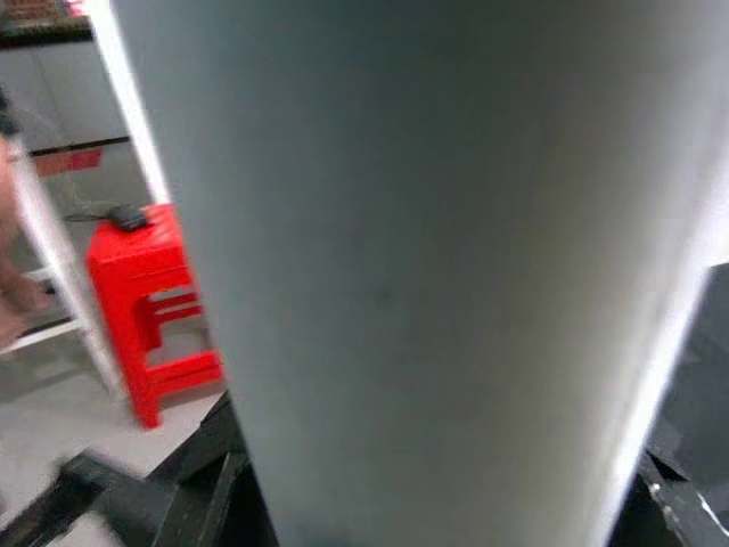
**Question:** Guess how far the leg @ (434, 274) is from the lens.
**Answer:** 0.041 m.

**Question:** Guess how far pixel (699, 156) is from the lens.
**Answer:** 0.039 m.

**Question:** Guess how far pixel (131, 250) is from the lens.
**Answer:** 0.846 m.

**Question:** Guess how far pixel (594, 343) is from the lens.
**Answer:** 0.045 m.

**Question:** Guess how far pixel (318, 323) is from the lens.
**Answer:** 0.046 m.

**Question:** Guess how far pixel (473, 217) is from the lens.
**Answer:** 0.038 m.

